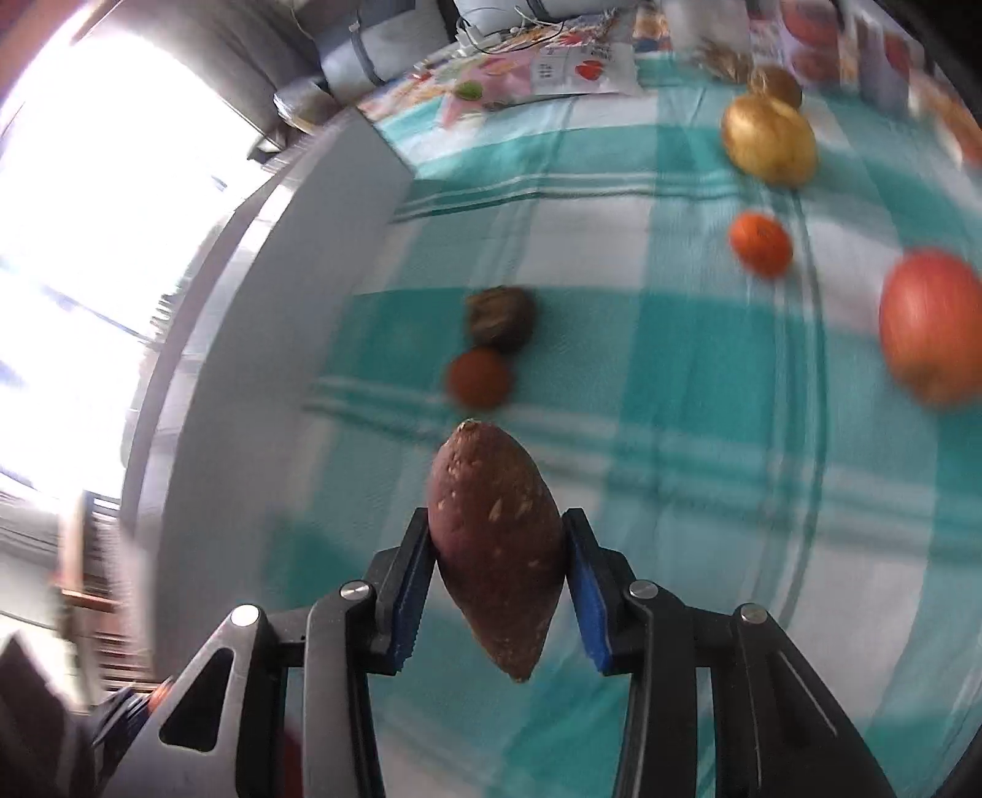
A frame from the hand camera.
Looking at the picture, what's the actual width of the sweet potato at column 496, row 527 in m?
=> About 0.034 m.
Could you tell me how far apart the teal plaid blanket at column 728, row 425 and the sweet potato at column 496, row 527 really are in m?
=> About 0.110 m.
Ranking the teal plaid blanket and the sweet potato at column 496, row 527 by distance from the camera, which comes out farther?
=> The teal plaid blanket.
